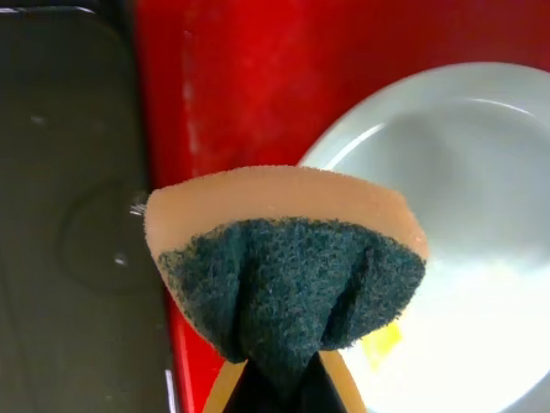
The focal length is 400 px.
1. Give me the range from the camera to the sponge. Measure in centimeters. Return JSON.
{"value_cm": 7.2}
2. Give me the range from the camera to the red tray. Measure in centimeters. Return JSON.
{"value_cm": 16.4}
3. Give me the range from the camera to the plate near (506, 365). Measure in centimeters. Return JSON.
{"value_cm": 19.9}
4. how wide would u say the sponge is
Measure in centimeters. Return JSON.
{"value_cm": 4.5}
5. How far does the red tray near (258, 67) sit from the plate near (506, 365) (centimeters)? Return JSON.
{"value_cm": 18.4}
